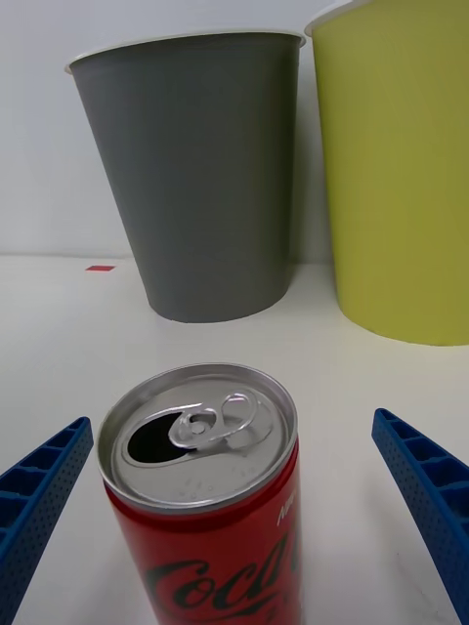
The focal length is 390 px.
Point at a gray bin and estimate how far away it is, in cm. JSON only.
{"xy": [197, 161], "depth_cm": 29.5}
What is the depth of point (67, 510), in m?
0.198
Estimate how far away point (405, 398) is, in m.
0.247
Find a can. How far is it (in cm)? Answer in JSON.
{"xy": [205, 489], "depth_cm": 8.1}
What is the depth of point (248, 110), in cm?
28.5
